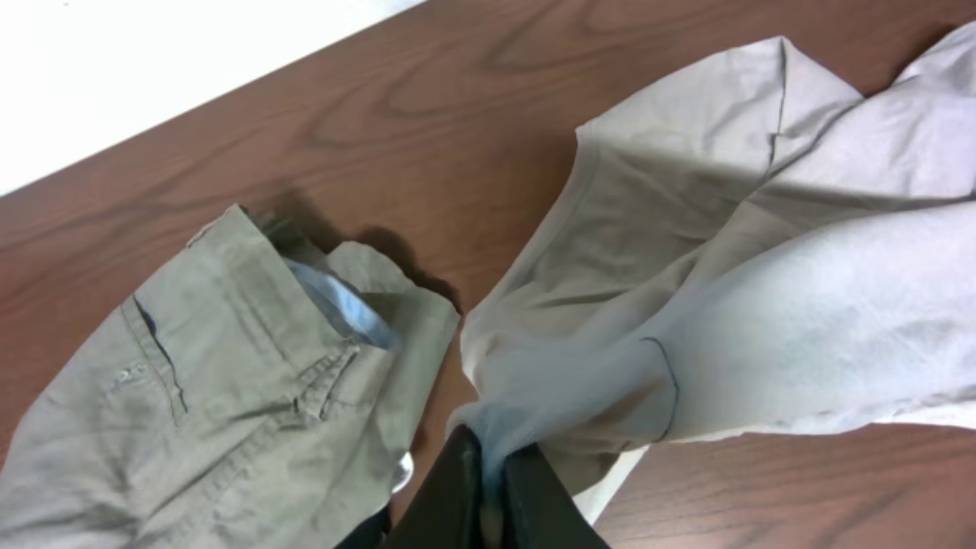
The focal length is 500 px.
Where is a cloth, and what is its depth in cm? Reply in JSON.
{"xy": [215, 433], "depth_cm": 30.6}
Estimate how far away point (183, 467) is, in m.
0.302
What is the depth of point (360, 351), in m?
0.301
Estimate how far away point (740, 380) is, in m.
0.272
